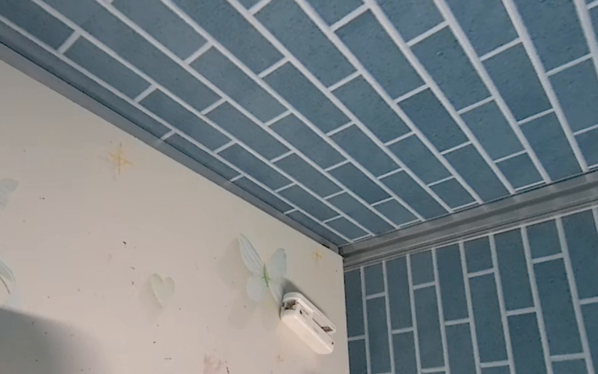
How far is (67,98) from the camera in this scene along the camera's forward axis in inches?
17.98

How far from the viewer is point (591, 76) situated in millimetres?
565

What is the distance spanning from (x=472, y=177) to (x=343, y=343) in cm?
29.9

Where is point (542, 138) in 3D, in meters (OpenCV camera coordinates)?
(0.277, -0.045, 0.649)

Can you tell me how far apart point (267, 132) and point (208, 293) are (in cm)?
19.0

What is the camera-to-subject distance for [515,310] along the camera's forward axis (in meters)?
0.725

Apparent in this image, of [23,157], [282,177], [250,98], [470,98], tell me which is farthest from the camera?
[282,177]

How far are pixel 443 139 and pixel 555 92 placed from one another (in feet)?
0.370

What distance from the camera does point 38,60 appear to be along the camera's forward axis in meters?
0.446

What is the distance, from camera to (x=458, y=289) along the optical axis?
0.778 m

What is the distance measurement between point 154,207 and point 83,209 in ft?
0.297

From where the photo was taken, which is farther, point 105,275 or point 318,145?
point 318,145

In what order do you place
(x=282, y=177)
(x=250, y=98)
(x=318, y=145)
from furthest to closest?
(x=282, y=177) > (x=318, y=145) > (x=250, y=98)

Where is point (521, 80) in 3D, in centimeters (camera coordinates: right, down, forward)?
(21.4, -9.3, 55.8)

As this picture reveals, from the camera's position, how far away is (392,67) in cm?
51.8

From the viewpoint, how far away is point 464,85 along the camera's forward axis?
1.813 ft

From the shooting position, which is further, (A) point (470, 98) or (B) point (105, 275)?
(A) point (470, 98)

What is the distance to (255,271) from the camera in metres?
0.630

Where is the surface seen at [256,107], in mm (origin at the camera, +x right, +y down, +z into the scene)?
(-52, -78, 542)

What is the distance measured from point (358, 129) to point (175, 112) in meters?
0.213

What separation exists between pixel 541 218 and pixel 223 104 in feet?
1.614

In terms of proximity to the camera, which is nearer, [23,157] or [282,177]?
[23,157]

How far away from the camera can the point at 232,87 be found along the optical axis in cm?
51.2
